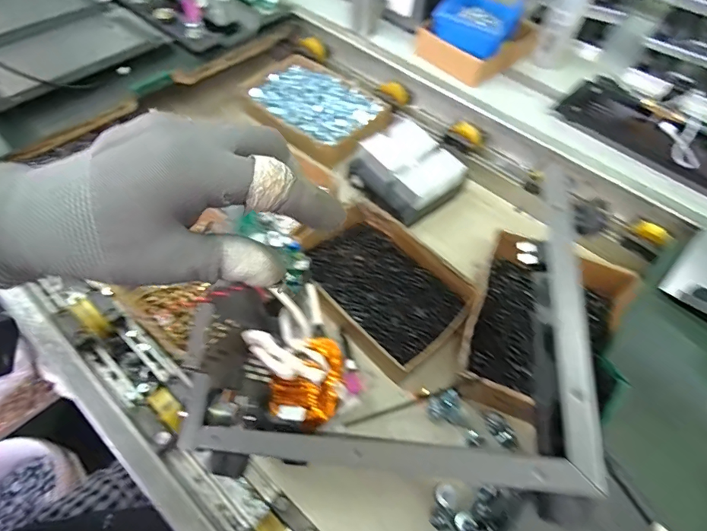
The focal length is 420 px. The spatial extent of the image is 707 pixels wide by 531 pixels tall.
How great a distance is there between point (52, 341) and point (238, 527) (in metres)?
0.25

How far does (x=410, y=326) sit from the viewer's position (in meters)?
0.51

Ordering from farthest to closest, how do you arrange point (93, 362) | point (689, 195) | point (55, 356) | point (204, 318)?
point (689, 195)
point (93, 362)
point (55, 356)
point (204, 318)

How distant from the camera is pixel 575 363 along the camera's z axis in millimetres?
246

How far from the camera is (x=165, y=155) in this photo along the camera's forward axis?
0.18 metres

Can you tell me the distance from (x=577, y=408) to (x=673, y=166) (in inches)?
20.71

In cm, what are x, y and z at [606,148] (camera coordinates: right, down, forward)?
(36.7, -16.9, 61.1)

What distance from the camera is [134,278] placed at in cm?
18.6

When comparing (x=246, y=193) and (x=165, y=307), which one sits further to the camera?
(x=165, y=307)

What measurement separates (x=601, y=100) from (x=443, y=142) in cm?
26.0

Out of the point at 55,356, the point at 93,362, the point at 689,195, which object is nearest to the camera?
the point at 55,356

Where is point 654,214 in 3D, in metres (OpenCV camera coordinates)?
(0.401, -0.067, 0.560)

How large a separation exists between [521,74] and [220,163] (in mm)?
659

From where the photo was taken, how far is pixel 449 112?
710 mm

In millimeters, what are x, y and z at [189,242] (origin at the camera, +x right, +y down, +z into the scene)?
(-74, -10, 191)

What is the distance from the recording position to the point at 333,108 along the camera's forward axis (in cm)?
69.7

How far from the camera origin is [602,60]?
2.519ft

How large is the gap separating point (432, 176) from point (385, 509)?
0.41 m

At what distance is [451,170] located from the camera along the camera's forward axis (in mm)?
589

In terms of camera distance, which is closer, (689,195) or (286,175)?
(286,175)

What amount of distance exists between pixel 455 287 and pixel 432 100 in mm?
360

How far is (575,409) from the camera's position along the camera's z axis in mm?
234

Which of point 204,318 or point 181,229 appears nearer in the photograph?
point 181,229
